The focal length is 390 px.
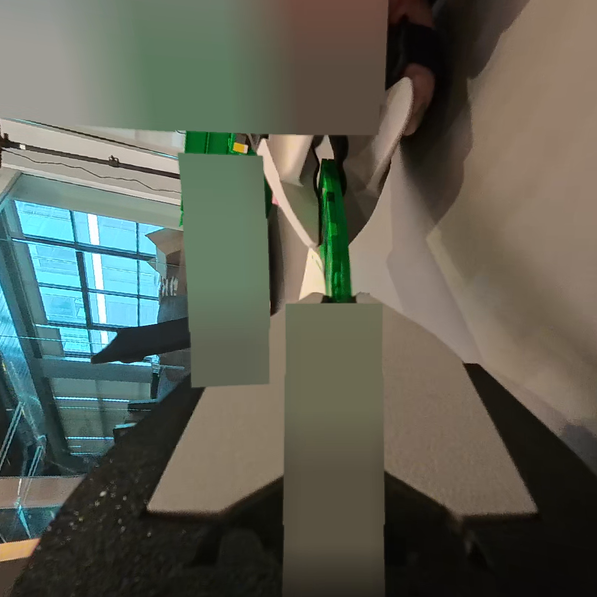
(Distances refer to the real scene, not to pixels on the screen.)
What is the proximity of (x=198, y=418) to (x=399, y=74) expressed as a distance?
16.1cm

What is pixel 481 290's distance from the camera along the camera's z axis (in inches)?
5.52

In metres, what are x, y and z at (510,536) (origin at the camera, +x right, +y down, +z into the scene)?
(0.033, 0.037, 0.055)

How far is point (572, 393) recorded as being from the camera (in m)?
0.098

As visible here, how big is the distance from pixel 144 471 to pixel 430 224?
0.157m

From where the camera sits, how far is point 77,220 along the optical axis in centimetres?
474.9

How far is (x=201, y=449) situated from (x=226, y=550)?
21mm

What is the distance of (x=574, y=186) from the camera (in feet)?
0.358

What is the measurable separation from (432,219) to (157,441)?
0.152 metres

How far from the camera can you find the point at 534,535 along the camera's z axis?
0.054m

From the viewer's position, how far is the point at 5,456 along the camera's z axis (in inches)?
183.85

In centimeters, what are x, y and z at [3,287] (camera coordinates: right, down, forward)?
(-312.5, -7.7, 468.3)

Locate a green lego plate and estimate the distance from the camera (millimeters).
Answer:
(338, 272), 136 millimeters

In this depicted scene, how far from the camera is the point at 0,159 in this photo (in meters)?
1.799

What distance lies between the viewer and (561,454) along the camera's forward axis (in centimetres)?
6.6
